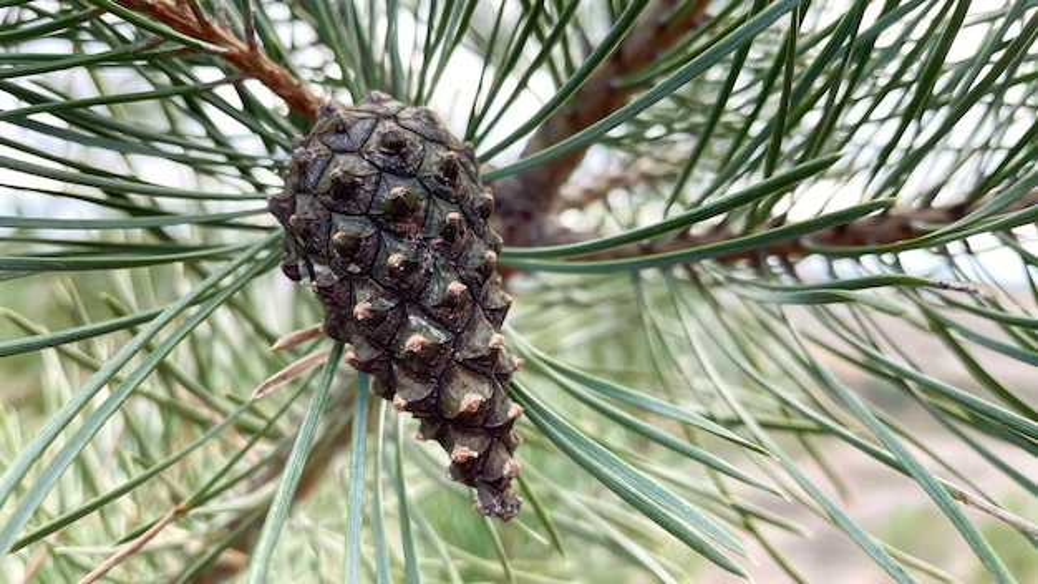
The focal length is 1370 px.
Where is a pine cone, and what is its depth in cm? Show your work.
Location: (408, 276)
Opposite edges: (339, 103), (508, 518)
Size in the image = √((508 − 339)² + (518 − 103)²) = 448 px
Physical size ≈ 4.8 cm
Distance from the camera = focal length × physical size / size in the image = 1370 × 4.8 / 448 = 14.7 cm
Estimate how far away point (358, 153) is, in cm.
14.6
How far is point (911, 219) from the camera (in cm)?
18.7
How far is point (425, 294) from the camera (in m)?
0.15
